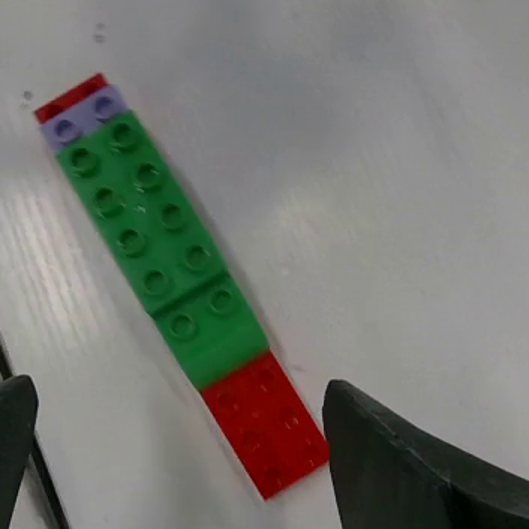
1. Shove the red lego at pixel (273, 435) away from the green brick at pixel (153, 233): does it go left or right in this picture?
right
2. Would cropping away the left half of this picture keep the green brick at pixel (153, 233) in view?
no
